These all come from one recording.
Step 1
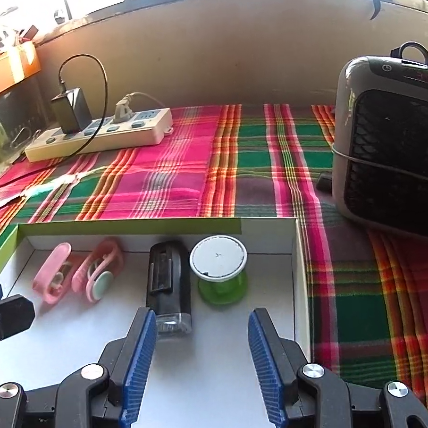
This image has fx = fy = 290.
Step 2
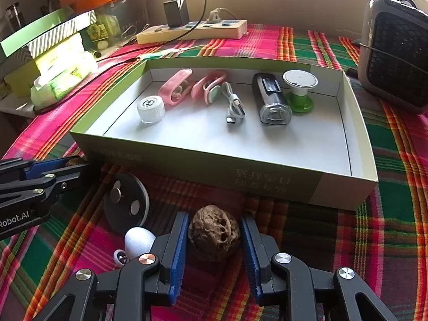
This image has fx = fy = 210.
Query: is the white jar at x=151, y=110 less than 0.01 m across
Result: no
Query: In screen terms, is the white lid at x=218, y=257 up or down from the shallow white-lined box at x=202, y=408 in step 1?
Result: up
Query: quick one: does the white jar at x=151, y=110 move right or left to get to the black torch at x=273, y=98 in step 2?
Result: right
